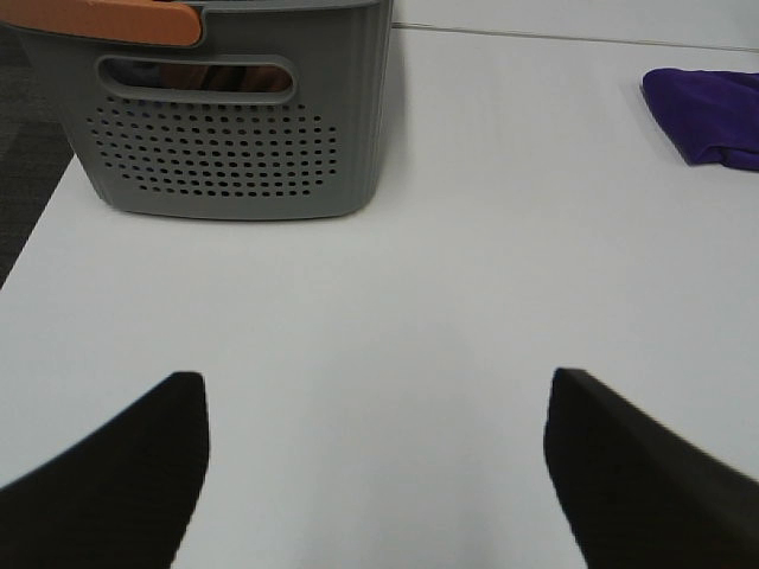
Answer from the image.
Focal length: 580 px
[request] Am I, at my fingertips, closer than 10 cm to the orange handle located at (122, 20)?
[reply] No
